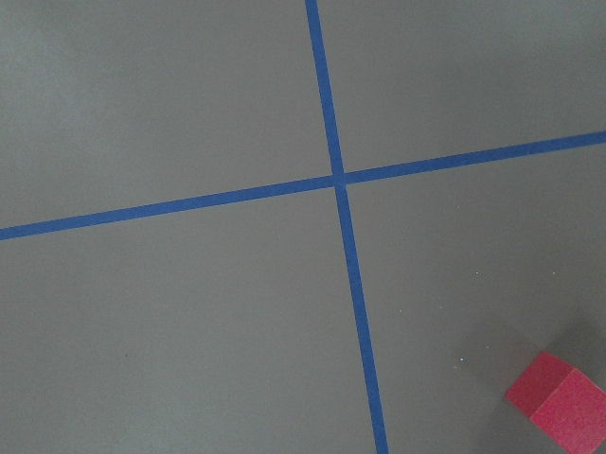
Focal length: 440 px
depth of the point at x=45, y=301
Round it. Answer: Somewhere near 0.38 metres.
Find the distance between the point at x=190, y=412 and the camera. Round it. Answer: The point at x=190, y=412 sits about 0.37 metres away.
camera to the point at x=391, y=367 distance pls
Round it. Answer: 0.37 metres or so.
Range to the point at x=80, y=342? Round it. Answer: I'd say 0.37 metres.
